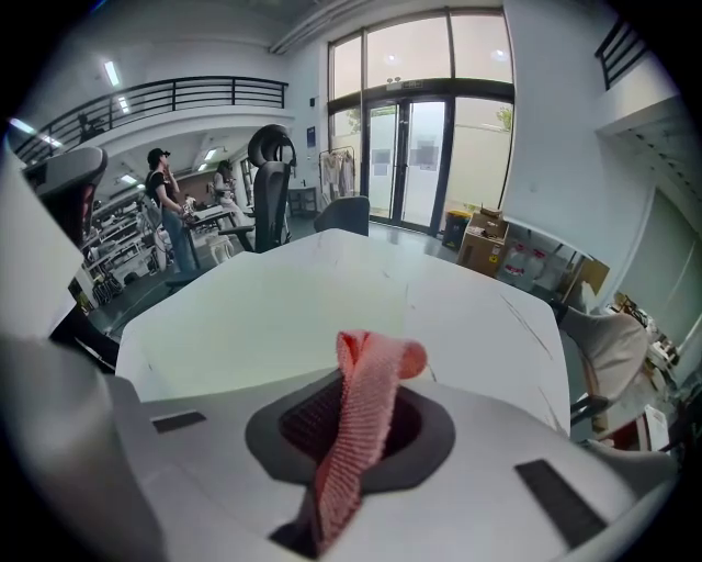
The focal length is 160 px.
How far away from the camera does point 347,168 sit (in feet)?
8.996

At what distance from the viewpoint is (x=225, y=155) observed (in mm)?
3726

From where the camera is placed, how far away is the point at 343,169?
8.849 ft

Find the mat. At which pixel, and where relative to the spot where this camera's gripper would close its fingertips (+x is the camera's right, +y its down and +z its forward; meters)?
[264, 319], offset (-0.135, 0.000, 0.135)

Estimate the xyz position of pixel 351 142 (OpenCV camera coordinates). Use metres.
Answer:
(-0.066, -2.998, 2.815)

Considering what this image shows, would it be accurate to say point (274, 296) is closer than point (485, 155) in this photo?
Yes

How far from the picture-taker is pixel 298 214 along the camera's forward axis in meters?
4.091

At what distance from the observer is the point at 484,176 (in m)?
1.864

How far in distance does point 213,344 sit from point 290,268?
0.223 meters

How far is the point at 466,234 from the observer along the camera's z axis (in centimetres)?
169.7

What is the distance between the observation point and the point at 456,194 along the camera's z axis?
2.274 meters

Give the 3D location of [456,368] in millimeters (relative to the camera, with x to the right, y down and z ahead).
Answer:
(127, 102, 175)

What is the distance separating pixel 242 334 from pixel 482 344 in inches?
13.89

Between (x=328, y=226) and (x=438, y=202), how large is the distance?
240.0 cm

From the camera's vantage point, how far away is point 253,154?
41.9 cm

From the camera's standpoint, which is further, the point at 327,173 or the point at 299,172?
the point at 299,172

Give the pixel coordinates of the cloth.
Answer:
[368,412]

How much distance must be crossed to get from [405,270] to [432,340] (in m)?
0.186

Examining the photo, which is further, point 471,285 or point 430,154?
point 430,154
